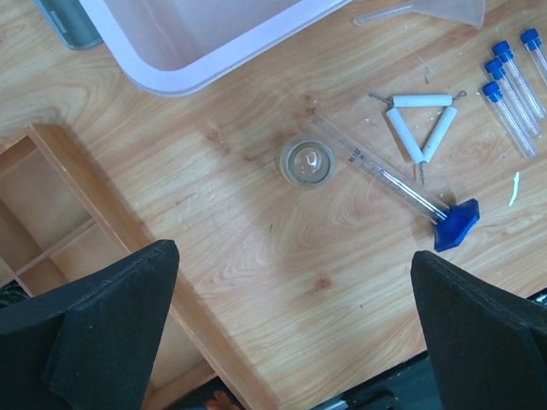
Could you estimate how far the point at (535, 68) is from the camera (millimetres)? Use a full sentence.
The distance between the lens and the point at (535, 68) is 364 millimetres.
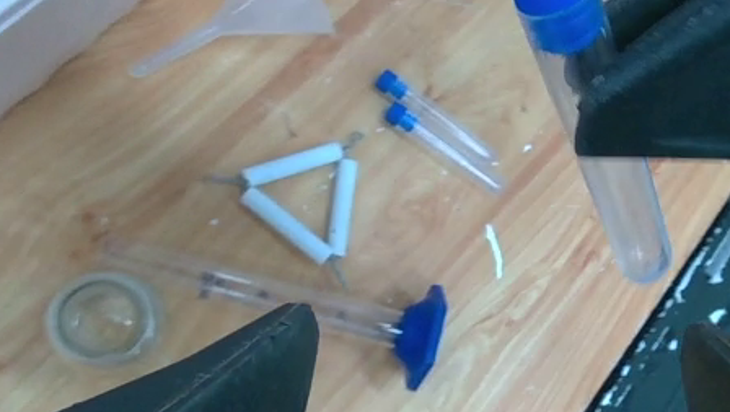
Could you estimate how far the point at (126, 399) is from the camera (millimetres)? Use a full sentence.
The distance between the lens and the point at (126, 399) is 100 millimetres.
